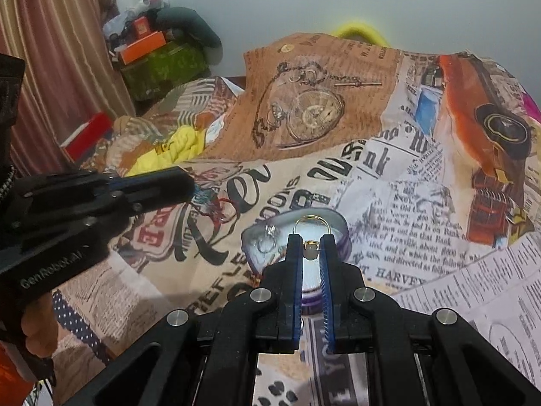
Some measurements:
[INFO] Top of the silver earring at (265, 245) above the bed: 25 mm
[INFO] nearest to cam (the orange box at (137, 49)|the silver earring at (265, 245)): The silver earring
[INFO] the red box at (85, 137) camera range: 872 mm
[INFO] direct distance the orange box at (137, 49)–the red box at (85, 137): 615 mm
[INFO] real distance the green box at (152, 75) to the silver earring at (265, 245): 1533 mm
